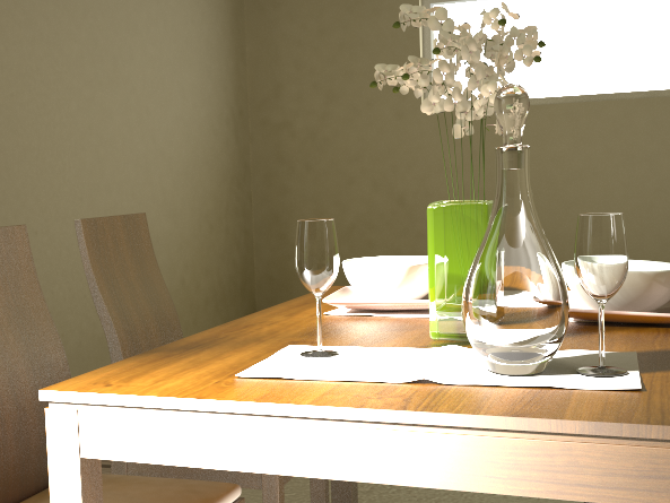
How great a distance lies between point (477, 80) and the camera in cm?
180

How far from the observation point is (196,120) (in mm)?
6935

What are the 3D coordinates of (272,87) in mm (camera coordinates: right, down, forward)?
(-483, -1266, 7753)

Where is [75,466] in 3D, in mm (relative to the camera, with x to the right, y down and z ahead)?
(-393, 325, 1485)

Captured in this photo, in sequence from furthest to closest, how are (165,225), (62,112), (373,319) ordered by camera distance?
(165,225)
(62,112)
(373,319)

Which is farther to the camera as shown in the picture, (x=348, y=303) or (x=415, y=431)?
(x=348, y=303)

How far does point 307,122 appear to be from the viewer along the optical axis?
7.69 m

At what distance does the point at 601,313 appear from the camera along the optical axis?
150 centimetres

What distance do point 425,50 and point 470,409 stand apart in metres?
6.39

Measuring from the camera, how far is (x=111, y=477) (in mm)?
2083

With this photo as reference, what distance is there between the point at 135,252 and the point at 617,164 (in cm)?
509

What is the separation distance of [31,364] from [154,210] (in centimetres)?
438

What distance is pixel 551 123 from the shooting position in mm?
7139

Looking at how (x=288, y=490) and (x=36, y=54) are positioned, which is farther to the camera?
(x=36, y=54)

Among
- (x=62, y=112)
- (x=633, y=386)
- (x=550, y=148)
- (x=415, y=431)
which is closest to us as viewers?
(x=415, y=431)

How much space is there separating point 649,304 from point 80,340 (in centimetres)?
409

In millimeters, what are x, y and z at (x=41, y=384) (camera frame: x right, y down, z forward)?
(-611, 278, 2038)

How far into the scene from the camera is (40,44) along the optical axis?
16.9 ft

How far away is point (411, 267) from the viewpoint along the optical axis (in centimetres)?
218

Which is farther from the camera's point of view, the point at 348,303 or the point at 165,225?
the point at 165,225

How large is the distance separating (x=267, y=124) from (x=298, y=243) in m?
6.20

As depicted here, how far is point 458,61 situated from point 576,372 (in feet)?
2.00

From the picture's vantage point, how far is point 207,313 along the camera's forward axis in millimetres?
7084
